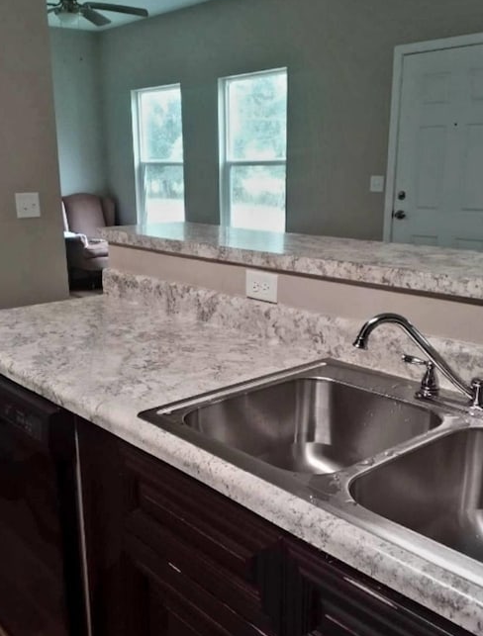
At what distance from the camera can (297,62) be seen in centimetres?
527

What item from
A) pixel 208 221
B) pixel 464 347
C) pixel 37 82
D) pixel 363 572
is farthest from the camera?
pixel 208 221

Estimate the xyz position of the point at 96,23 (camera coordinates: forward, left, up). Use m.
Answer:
(5.27, 1.19, 2.41)

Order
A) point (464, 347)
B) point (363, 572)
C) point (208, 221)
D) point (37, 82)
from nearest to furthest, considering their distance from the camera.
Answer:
point (363, 572), point (464, 347), point (37, 82), point (208, 221)

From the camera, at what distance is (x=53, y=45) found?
6.92m

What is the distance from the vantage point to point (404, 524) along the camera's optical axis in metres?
1.08

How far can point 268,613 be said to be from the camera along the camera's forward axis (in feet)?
3.06

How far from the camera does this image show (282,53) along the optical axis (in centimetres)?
537

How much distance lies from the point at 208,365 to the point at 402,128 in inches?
147

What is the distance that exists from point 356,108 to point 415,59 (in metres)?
0.55

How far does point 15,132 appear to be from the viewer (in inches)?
117

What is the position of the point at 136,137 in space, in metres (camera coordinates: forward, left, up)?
(7.10, 1.17, 1.99)

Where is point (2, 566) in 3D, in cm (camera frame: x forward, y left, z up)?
(172, 66, -69)

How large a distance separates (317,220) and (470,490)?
4370 mm

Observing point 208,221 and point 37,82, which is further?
point 208,221

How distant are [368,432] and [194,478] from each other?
465 mm

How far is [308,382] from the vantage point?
139 cm

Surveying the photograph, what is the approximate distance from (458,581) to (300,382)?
0.72 meters

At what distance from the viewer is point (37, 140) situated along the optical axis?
9.97ft

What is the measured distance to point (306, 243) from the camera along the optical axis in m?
1.80

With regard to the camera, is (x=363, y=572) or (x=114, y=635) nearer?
(x=363, y=572)

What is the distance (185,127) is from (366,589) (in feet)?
19.9

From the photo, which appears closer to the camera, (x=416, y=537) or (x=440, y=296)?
(x=416, y=537)
